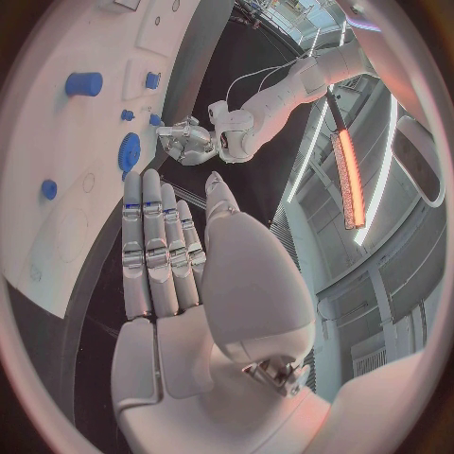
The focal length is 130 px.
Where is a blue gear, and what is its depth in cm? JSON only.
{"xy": [130, 148], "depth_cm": 18.4}
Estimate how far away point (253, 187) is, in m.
1.244
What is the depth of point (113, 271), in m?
0.601
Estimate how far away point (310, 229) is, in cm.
246.8
